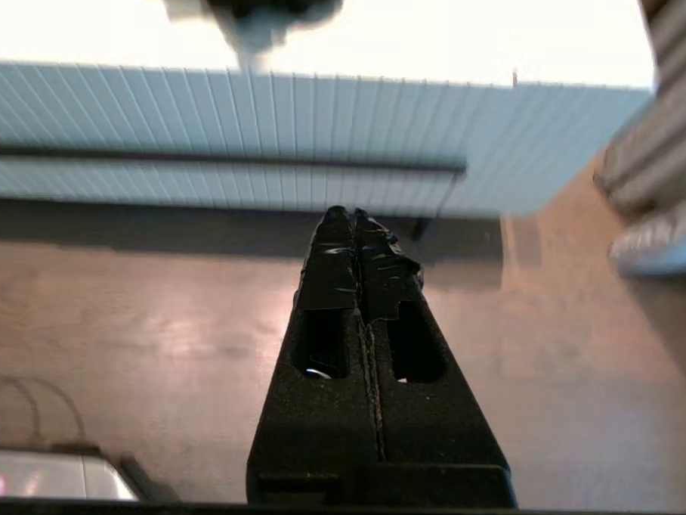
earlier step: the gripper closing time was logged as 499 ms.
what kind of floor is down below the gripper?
it's a brownish floor that looks like wood.
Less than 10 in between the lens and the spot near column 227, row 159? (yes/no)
no
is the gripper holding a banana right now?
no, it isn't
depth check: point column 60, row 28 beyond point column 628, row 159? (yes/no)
no
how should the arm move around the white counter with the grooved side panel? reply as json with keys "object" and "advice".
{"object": "white counter", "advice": "move slowly near it and keep the gripper tips from bumping the panel or the top edge"}
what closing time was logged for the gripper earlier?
499 ms
